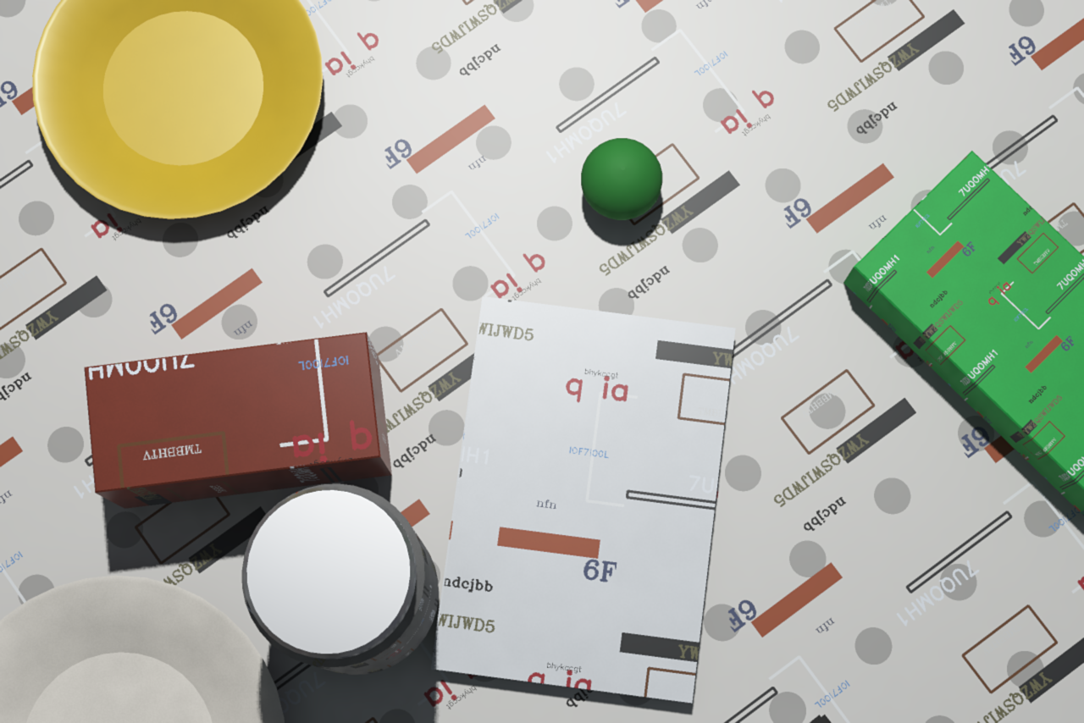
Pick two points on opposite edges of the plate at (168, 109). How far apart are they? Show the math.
Real span ≈ 14.8 cm
Endpoints: (35, 109), (317, 109)
Span in the image = 317 - 35 = 282 px
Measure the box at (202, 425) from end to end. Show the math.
Real span ≈ 14.2 cm
Endpoints: (91, 439), (382, 403)
Span in the image = √((382 - 91)² + (439 - 403)²) = 293 px
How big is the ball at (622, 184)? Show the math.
Real span ≈ 4.2 cm
Endpoints: (622, 138), (622, 219)
Span in the image = 219 - 138 = 81 px
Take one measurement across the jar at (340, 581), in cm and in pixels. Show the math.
Real span ≈ 8.3 cm
Endpoints: (313, 665), (370, 491)
Span in the image = √((370 - 313)² + (665 - 491)²) = 183 px
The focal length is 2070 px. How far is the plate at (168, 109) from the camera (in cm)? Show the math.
Depth = focal length · real span / span in the image = 2070 · 14.8 / 282 = 108.6 cm
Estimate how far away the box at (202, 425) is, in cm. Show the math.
Depth = focal length · real span / span in the image = 2070 · 14.2 / 293 = 100.3 cm
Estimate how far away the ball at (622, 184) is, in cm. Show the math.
Depth = focal length · real span / span in the image = 2070 · 4.2 / 81 = 107.3 cm
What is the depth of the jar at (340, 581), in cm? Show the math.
Depth = focal length · real span / span in the image = 2070 · 8.3 / 183 = 93.9 cm
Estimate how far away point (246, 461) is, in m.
1.00
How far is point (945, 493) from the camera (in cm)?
107.0
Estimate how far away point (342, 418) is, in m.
1.01
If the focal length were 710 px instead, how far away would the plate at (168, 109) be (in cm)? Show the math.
Depth = focal length · real span / span in the image = 710 · 14.8 / 282 = 37.3 cm
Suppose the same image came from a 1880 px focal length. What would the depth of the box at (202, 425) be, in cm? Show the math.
Depth = focal length · real span / span in the image = 1880 · 14.2 / 293 = 91.1 cm
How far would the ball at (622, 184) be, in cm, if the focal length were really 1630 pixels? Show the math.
Depth = focal length · real span / span in the image = 1630 · 4.2 / 81 = 84.5 cm
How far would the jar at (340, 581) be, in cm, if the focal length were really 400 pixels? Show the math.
Depth = focal length · real span / span in the image = 400 · 8.3 / 183 = 18.1 cm
